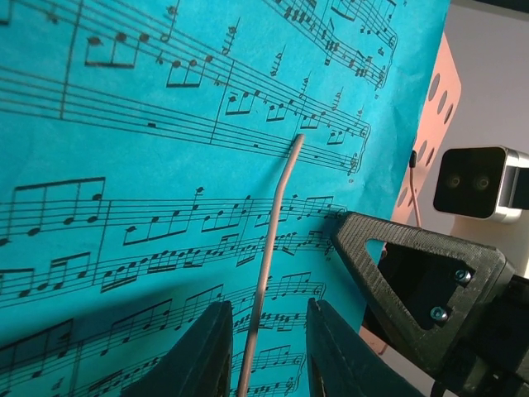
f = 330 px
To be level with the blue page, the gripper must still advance 0.6 centimeters.
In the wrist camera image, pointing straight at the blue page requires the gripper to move up.
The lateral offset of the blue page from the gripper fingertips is 2.8 centimeters to the left.
